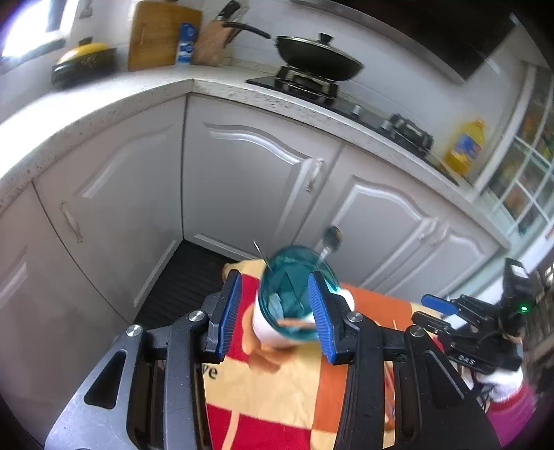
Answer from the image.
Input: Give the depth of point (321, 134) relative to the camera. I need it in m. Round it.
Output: Around 0.49 metres.
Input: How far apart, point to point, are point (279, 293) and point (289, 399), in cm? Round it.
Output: Around 18 centimetres.
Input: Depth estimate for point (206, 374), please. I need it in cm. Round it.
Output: Around 25 centimetres.
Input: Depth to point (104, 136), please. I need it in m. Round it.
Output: Around 0.27 metres.
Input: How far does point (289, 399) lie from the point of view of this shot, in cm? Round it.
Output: Around 25 centimetres.
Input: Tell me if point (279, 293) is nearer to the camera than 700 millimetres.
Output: Yes.
